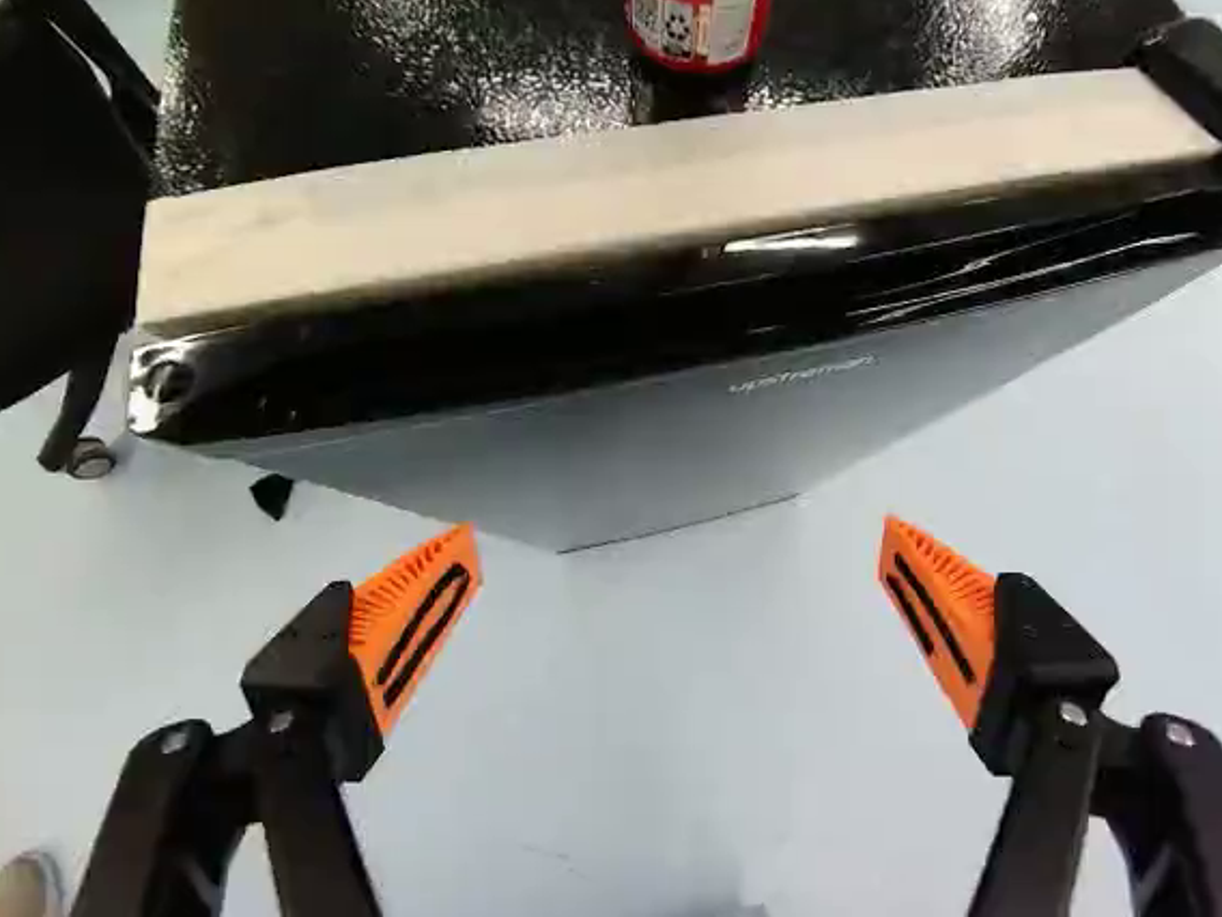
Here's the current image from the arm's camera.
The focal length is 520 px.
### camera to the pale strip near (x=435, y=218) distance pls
7.1 inches

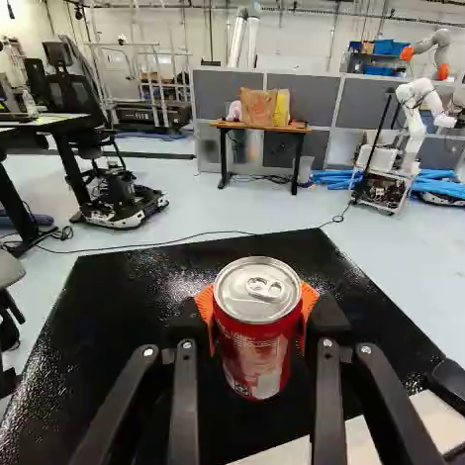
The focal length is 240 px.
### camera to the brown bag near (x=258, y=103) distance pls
88.8 inches

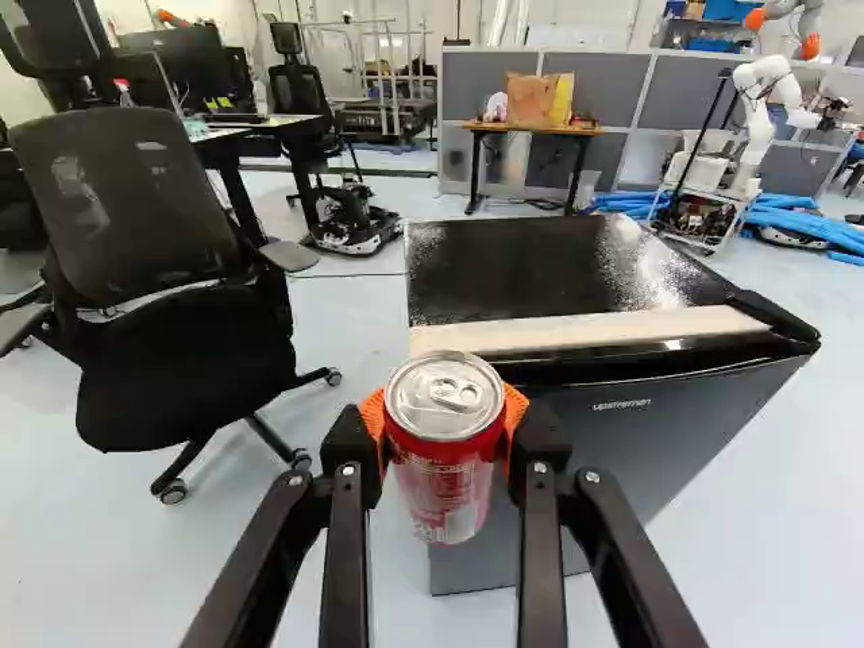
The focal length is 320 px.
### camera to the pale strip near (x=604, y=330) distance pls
14.7 inches

